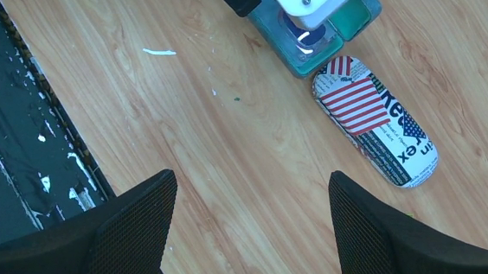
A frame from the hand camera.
The side offset from the fingertips to the flag-patterned case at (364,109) works out to 11 centimeters to the right.
The fingertips would draw level with the flag-patterned case after a forward move of 18 centimeters.
